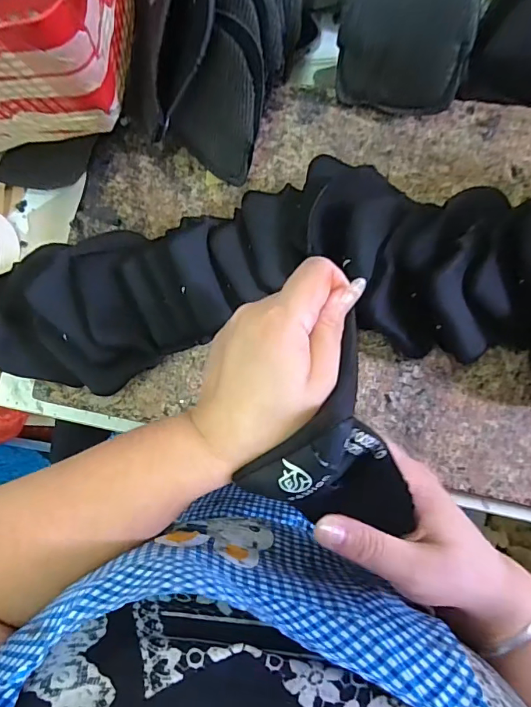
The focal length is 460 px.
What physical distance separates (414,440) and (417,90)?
25.8 centimetres

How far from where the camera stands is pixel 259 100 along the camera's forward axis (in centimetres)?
34.6

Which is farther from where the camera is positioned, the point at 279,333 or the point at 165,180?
the point at 165,180

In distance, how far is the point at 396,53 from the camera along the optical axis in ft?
1.26

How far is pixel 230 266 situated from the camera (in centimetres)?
33.3

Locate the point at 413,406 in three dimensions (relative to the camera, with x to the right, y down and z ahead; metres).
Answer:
(0.107, 0.044, 0.362)

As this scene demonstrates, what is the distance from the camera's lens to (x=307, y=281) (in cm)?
24.2

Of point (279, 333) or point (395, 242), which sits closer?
point (279, 333)

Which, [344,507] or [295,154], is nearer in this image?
[344,507]

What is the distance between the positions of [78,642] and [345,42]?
16.69 inches

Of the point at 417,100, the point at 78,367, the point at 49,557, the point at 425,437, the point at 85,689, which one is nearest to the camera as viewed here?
the point at 85,689

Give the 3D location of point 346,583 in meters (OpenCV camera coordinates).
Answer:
(0.045, 0.132, 0.252)

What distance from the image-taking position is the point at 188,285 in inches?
12.34

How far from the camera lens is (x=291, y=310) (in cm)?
23.3

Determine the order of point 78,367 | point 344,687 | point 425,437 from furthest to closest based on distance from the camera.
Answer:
1. point 425,437
2. point 78,367
3. point 344,687

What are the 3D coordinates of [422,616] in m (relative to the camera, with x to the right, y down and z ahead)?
(0.083, 0.142, 0.240)

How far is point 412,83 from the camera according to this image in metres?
0.39

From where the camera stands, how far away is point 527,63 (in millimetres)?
402

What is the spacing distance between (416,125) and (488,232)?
4.79 inches

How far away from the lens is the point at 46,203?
43.2 cm

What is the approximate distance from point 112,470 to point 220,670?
0.12m

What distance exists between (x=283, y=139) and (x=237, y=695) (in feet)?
1.29

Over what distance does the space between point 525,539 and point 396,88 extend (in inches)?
38.82
